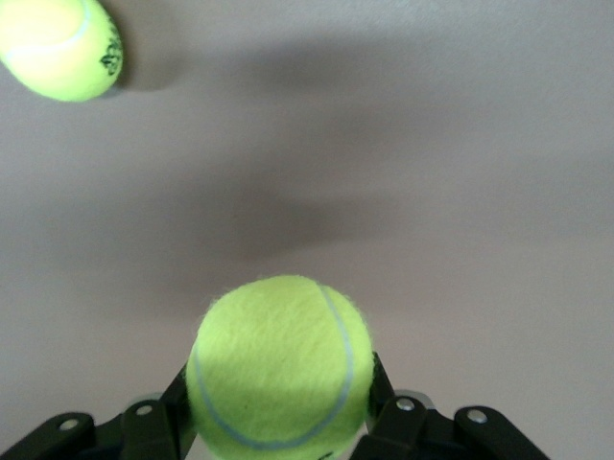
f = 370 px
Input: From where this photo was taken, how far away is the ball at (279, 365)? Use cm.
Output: The depth is 11.8 centimeters.
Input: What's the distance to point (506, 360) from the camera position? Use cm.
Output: 35.6 centimeters, roughly.
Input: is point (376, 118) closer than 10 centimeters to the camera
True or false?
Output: false
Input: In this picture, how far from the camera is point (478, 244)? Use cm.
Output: I'd estimate 30.0 centimeters.
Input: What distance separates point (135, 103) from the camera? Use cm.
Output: 27.8 centimeters or so.
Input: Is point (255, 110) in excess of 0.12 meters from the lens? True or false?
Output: true
